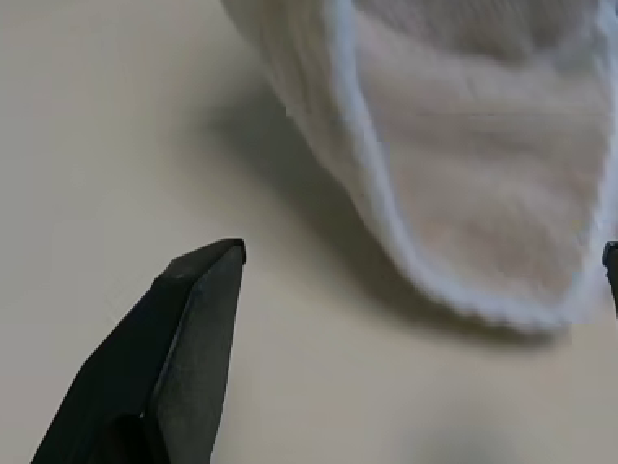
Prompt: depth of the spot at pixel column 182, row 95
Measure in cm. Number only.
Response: 34.9

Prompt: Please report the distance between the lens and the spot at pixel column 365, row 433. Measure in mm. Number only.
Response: 197

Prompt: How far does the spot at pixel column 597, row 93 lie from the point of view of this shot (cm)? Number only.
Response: 25.5

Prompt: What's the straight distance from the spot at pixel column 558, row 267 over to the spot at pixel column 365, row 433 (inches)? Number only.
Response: 3.7

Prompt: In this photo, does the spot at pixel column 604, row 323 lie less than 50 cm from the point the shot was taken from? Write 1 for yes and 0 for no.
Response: 1

